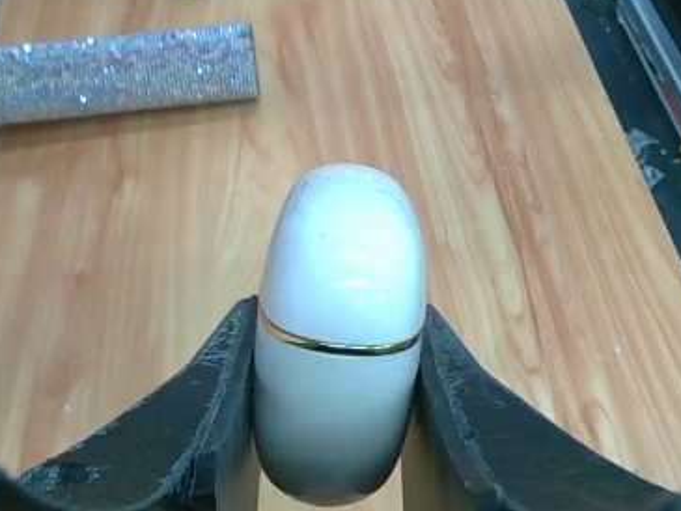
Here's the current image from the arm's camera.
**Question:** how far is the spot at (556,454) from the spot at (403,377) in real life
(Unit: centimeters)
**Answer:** 2.5 cm or so.

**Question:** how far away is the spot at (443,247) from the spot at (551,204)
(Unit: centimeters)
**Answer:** It comes to 5.6 cm.

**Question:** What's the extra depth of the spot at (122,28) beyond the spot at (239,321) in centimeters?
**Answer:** 34.4 cm, approximately.

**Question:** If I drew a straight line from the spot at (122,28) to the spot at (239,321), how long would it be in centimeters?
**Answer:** Best guess: 39.0 cm.

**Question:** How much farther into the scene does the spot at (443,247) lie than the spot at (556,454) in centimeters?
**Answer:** Estimated 27.3 cm.

